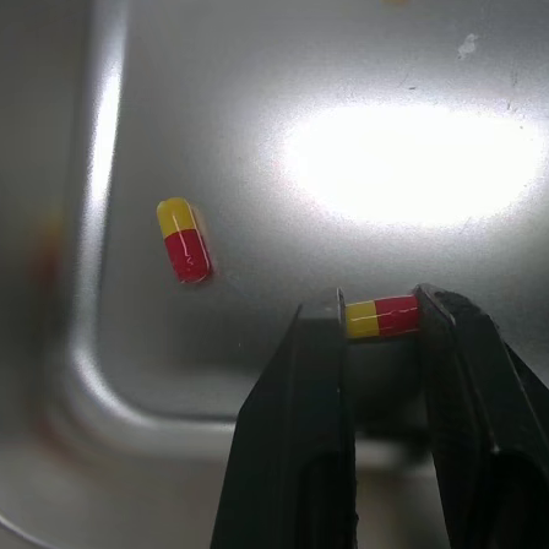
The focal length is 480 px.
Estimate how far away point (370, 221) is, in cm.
11.1
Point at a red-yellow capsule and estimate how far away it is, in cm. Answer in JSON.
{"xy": [185, 245], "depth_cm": 10.4}
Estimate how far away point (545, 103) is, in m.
0.11
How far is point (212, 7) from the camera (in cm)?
11.9
